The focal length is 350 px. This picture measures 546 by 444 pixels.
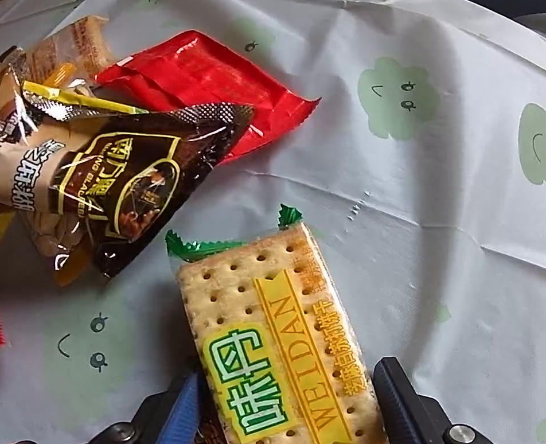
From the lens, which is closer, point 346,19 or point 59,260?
point 59,260

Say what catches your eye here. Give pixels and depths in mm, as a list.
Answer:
- red wrapper [201,84]: 158 mm

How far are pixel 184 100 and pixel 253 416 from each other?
0.435 ft

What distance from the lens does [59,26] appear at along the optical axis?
0.236m

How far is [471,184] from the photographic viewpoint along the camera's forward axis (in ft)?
0.466

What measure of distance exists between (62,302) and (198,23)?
18.8cm

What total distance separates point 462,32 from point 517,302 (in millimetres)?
190

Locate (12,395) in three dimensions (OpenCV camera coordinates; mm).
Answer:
(-114, 69, 107)

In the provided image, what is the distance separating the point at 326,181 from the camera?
0.146 m

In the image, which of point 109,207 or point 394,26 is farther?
point 394,26

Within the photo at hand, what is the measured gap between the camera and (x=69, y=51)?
177mm

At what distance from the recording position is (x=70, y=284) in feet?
0.427

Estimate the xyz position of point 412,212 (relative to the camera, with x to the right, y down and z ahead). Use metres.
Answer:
(0.057, -0.005, 0.137)

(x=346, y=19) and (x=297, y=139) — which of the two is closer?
(x=297, y=139)

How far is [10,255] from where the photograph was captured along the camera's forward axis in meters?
0.138

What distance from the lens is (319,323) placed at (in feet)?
0.326

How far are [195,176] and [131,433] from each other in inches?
3.39

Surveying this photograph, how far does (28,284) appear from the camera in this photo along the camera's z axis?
13.1 centimetres
